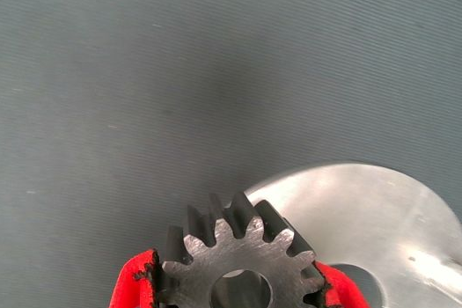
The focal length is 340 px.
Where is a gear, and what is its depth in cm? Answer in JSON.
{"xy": [232, 250], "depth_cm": 8.1}
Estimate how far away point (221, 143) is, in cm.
13.1
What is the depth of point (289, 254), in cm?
8.2
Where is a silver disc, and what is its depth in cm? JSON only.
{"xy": [365, 216], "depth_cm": 13.7}
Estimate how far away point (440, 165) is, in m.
0.145
